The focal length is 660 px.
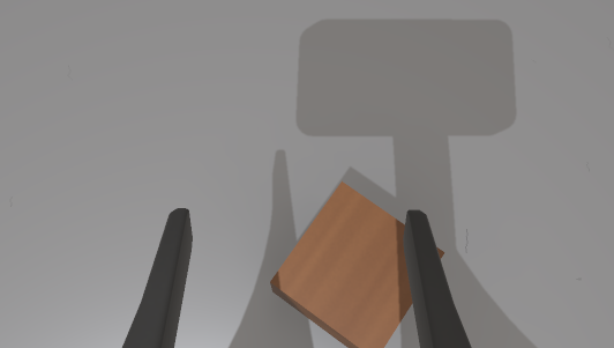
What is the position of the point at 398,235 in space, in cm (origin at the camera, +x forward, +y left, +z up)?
(15.6, -2.1, -1.4)

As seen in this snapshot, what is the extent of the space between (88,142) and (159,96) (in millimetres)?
24

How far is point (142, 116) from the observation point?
0.192 metres

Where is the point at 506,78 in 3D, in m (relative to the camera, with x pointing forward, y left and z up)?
(0.198, -0.060, 0.029)

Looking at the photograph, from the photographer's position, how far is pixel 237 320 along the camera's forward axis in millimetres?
178

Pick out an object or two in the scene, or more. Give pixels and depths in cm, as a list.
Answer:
- cube (350, 273): 15.3 cm

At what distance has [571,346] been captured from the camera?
179 millimetres

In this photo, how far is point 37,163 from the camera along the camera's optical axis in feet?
0.614

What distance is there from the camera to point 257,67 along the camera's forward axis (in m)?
0.196

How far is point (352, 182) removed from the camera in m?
0.189

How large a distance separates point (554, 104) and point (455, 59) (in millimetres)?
32

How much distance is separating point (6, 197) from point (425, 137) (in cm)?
12.0

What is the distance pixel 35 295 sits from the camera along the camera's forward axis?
178mm

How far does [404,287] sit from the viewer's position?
15.3cm
